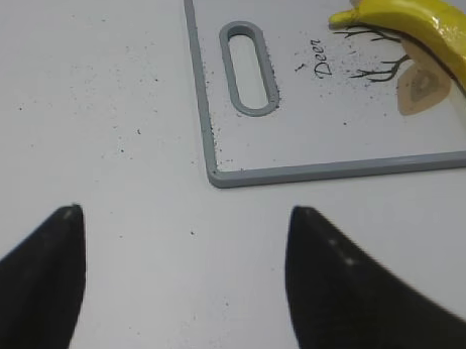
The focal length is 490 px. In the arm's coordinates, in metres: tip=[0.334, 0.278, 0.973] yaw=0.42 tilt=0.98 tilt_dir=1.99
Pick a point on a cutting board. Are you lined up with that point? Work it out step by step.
Cutting board: at (329, 121)
Spot straight below the gripper: below the picture
Gap right in the picture ≈ 0.117 m
Gap up in the picture ≈ 0.182 m
Picture right, in the arm's axes = (cos(yaw), sin(yaw)) = (cos(0.42), sin(0.42)) = (0.913, 0.408)
Picture up, in the arm's axes = (-sin(yaw), cos(yaw)) = (-0.408, 0.913)
Move = gap right * picture right + gap up * picture up = 0.117 * (0.913, 0.408) + 0.182 * (-0.408, 0.913) = (0.033, 0.214) m
New position = tip + move = (0.334, 0.278) + (0.033, 0.214) = (0.367, 0.492) m
Length of the move = sqrt(0.033^2 + 0.214^2) = 0.217 m
Lined up (within 0.02 m)? 0.217 >= 0.02, so no
